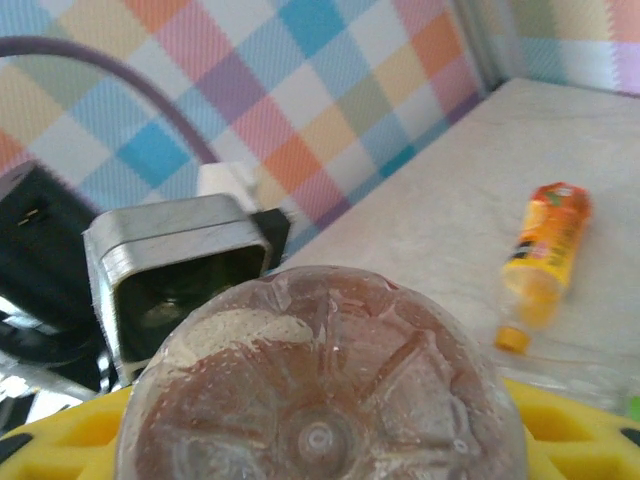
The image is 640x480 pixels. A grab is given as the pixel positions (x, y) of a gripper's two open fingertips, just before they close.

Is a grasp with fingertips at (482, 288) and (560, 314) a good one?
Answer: No

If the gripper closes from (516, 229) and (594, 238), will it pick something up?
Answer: Yes

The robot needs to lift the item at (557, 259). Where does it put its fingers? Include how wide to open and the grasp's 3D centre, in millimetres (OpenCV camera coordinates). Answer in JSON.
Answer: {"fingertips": [[515, 230], [593, 245]], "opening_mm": 83, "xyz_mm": [266, -5, 439]}

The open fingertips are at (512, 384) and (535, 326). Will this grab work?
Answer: Yes

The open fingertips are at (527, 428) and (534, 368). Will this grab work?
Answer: No

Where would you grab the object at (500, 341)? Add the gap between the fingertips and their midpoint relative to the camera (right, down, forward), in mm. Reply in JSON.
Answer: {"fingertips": [[511, 378], [521, 327]], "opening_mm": 57, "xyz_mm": [206, 113, 398]}

